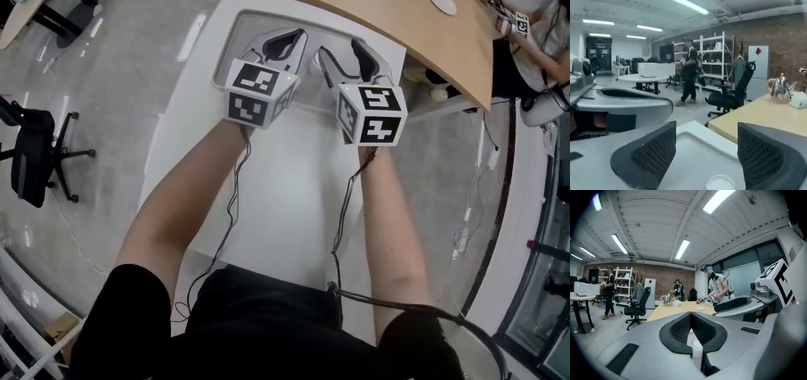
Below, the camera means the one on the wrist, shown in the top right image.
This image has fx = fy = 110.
[request] Report the depth value at the spot at column 738, row 24. (in feet) Answer in JSON.
[reply] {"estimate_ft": 10.0}
[request] For the log: distance between the spot at column 738, row 24 and the spot at column 766, row 95 (feet)? Answer in JSON.
[reply] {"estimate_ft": 10.6}
[request] How far from the spot at column 655, row 78 is the spot at column 773, row 55 (feet)? Answer in JSON.
[reply] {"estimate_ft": 10.1}
[request] The spot at column 766, row 95 is how far from the camera (feet)? Answer in JSON.
[reply] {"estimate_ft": 3.1}
[request] what is distance of the spot at column 773, row 55 to the camera
(in feet) Answer in JSON.
[reply] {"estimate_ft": 8.3}
[request] Find which of the spot at column 747, row 68 and the spot at column 655, row 78 lies farther from the camera. Answer in JSON.
[reply] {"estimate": "spot at column 655, row 78"}
[request] Estimate the distance from the camera to the spot at column 643, row 45. (in feet) Answer in JSON.
[reply] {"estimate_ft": 17.9}
[request] Please report the distance between the lens and the spot at column 781, row 13. (in feet) Answer in JSON.
[reply] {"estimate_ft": 6.2}
